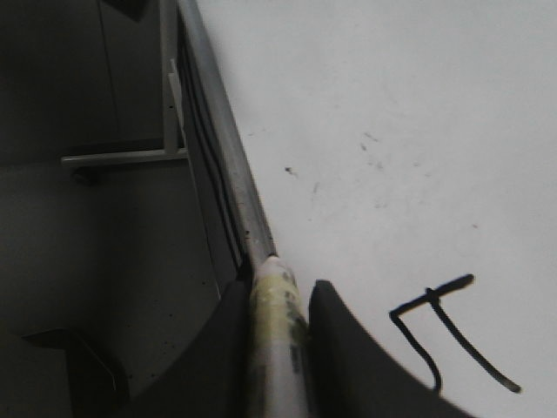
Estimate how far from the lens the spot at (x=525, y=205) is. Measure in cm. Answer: about 22.1 centimetres
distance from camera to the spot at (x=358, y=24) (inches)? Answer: about 12.3 inches
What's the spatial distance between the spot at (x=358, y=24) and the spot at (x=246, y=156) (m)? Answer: about 0.127 metres
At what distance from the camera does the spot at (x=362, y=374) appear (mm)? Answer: about 72 millimetres
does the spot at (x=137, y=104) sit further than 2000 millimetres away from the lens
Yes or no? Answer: no
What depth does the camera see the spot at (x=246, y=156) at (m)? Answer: about 0.333 metres
